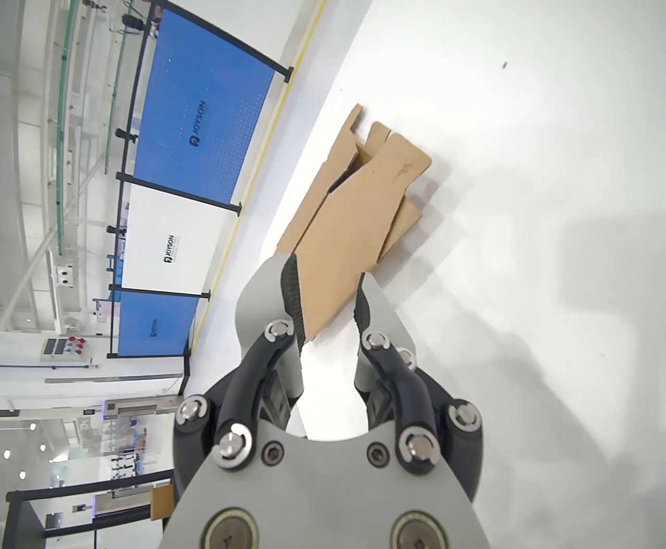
Distance from camera to the flat carton seen at (359, 207): does it exceed 9.3 cm? Reply YES or NO.

YES.

Range to the point at (148, 383), in centimetres?

326 cm.

How far does the point at (427, 89) lie from the point of view of this shot, in centimetres?

16 cm.

Tell me the distance between the camera and the point at (552, 433). I need it in centimetres.

9 cm.

What's the distance from my viewpoint to the point at (132, 199), in centimetres?

226 cm.

Looking at this photo, what's the depth of the point at (159, 373), in centimetres?

337 cm.

The point at (223, 313) is how far from the camera, in centimetres?

253 cm.

